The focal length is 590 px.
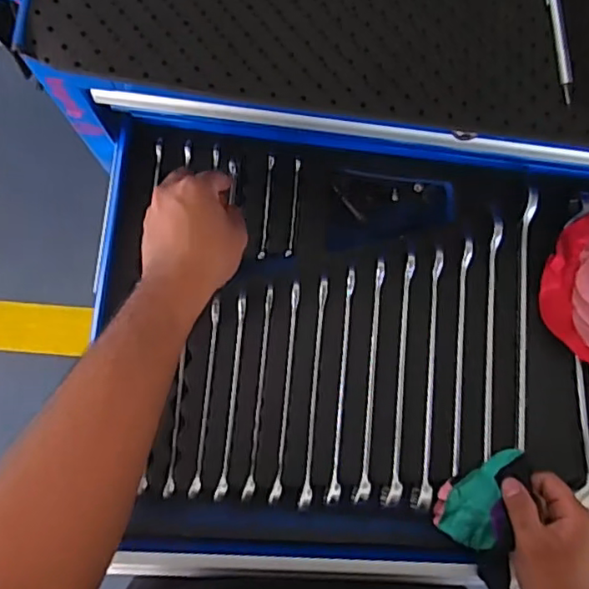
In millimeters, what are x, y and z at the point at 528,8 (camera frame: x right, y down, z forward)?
(190, -232, 452)

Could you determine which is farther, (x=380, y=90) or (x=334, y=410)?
(x=334, y=410)

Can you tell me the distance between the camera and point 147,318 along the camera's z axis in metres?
0.413

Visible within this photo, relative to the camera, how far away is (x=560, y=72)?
1.451ft

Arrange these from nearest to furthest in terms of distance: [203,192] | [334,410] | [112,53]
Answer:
[112,53] < [203,192] < [334,410]

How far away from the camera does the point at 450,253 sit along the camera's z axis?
0.572 meters

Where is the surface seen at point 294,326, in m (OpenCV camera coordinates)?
(0.000, 0.030, 0.564)

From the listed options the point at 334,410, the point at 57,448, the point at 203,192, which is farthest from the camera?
the point at 334,410

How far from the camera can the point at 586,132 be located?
44.0cm

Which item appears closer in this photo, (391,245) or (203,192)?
(203,192)

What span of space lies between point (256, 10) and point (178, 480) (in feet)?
1.328

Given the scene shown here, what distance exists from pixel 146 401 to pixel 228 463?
0.558 ft

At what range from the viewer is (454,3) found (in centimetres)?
45.1

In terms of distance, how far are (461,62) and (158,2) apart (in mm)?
234

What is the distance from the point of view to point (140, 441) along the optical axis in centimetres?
40.2

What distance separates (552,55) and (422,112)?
121 millimetres

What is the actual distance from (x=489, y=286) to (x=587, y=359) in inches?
4.80

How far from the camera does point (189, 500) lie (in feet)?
1.790

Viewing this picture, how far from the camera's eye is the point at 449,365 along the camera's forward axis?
574mm

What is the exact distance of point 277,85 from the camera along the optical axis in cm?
42.6

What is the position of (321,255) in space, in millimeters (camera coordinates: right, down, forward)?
(26, -38, 563)

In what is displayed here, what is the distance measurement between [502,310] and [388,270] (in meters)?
0.124

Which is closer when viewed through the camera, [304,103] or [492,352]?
[304,103]
